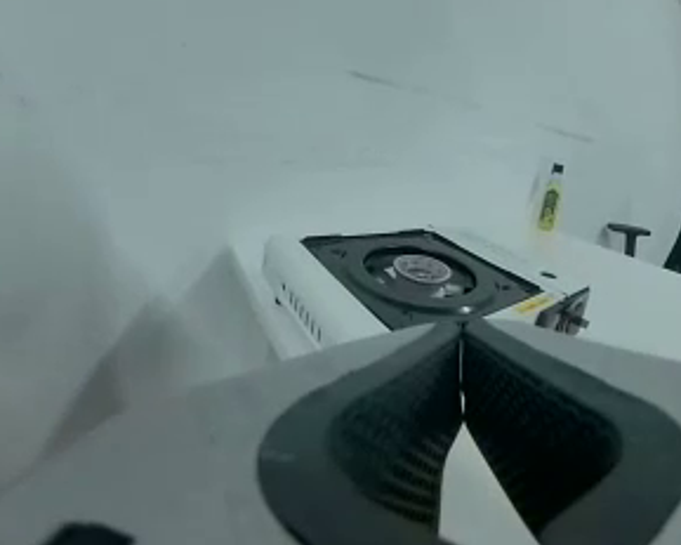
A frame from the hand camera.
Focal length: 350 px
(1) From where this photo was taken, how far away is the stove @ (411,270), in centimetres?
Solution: approx. 42 cm
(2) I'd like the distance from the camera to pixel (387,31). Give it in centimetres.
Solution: approx. 54 cm
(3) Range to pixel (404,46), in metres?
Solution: approx. 0.57 m
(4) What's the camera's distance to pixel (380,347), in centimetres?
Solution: approx. 10 cm
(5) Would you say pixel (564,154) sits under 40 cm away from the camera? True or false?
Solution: false
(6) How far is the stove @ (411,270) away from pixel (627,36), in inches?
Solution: approx. 58 in
